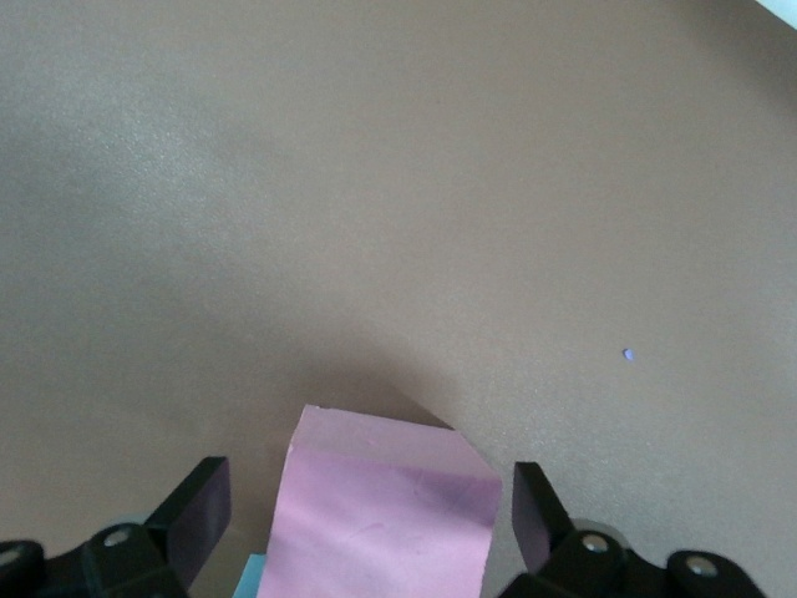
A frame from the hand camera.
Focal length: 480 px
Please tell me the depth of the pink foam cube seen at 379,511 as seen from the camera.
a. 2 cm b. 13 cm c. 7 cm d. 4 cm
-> b
